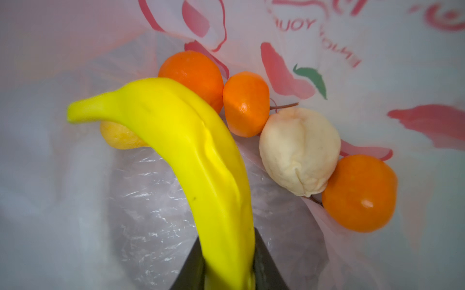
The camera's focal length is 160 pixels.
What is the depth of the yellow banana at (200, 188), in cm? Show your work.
Real span ~ 9.6 cm
Edge pixels: (119, 89), (253, 253)
Apparent span = sqrt((253 - 119)**2 + (253 - 89)**2) = 212 px
Depth = focal length * real span / apparent span = 160 * 9.6 / 212 = 7.2 cm
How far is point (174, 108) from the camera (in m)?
0.070
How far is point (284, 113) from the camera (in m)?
0.153
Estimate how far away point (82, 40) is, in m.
0.247
